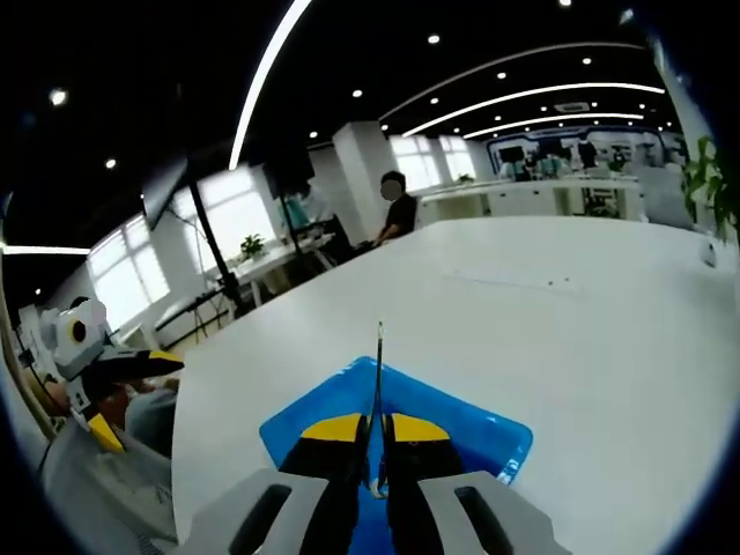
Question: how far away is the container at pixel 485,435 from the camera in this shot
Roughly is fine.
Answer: 0.13 metres

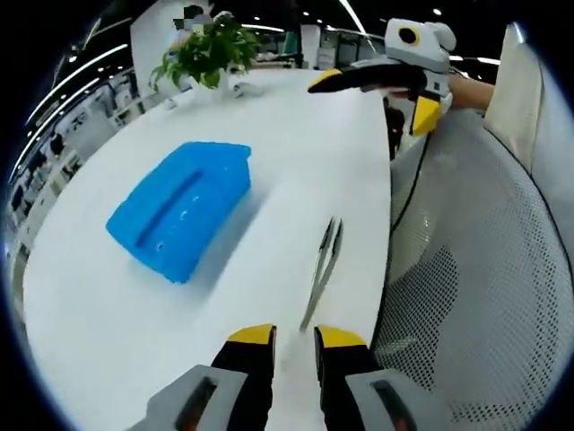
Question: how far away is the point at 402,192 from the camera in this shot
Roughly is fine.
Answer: 0.25 metres

